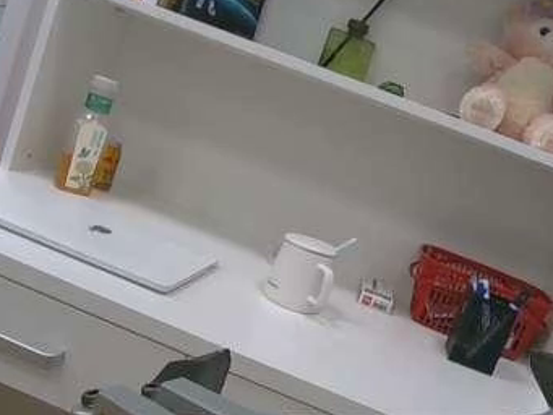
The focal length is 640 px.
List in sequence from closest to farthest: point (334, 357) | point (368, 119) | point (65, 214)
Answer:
1. point (334, 357)
2. point (65, 214)
3. point (368, 119)

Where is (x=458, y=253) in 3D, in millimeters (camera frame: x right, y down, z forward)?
(343, 88, 1169)

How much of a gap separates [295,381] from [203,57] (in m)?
0.747

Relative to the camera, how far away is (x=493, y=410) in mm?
773

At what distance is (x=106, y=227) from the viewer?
36.47 inches

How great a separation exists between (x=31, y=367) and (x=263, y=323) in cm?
26.8

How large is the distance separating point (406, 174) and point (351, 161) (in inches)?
4.22

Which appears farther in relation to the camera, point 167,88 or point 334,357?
point 167,88

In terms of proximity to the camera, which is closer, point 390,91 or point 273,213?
point 390,91

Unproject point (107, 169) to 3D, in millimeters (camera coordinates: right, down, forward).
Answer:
(-295, -67, 1166)

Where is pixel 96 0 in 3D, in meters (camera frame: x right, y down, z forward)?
(-0.309, -0.358, 1.146)

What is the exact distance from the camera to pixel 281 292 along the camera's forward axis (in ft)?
2.916

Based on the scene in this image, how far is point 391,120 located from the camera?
111.8 cm

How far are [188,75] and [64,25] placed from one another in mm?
249

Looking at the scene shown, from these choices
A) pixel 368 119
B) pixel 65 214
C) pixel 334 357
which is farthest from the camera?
pixel 368 119

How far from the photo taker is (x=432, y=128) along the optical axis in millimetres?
1077

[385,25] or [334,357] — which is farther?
[385,25]

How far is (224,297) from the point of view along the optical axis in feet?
2.805

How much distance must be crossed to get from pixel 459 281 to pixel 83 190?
63.8 cm

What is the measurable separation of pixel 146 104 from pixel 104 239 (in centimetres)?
47.2

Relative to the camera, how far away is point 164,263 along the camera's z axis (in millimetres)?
870

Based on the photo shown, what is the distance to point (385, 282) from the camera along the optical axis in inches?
45.31

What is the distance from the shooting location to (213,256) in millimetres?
973
